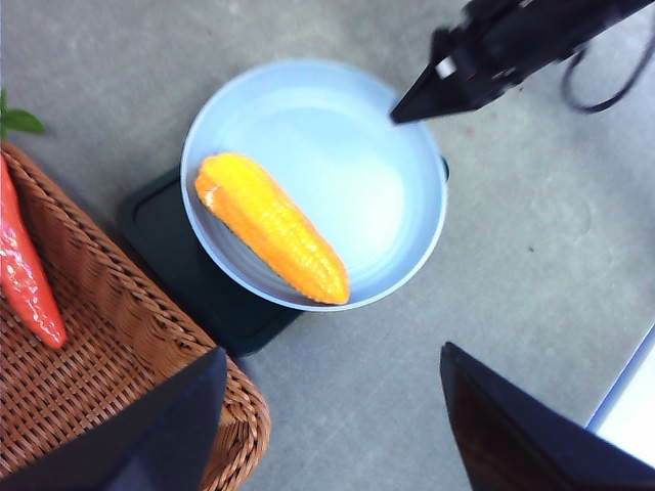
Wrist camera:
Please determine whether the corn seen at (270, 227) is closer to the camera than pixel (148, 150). yes
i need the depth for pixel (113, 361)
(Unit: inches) 13.2 in
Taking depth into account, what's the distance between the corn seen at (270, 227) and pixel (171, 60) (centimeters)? 23.1 cm
